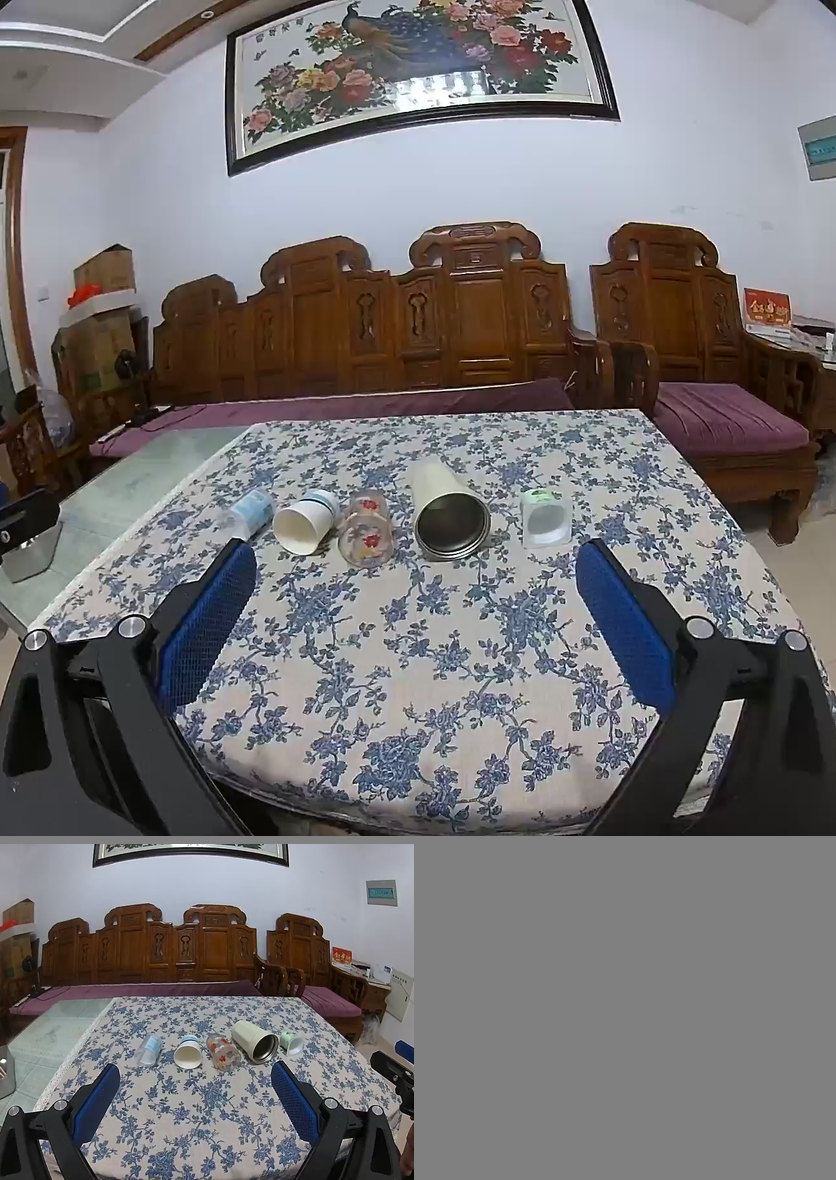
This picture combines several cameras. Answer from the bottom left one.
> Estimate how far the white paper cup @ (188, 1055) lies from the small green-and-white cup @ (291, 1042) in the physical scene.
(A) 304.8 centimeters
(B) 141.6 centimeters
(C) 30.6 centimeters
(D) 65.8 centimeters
(C)
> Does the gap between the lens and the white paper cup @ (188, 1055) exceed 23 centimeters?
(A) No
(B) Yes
(B)
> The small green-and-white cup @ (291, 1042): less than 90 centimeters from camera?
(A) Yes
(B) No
(A)
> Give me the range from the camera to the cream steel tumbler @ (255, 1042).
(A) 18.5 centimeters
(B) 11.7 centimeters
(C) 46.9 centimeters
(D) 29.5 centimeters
(C)
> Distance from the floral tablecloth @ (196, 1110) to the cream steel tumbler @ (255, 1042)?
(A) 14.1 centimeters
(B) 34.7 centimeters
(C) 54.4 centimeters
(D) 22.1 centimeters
(D)
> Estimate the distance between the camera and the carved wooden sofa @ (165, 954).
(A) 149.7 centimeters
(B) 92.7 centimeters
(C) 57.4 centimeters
(A)
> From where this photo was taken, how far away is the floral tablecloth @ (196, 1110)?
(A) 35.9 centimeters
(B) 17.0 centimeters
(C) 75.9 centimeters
(A)
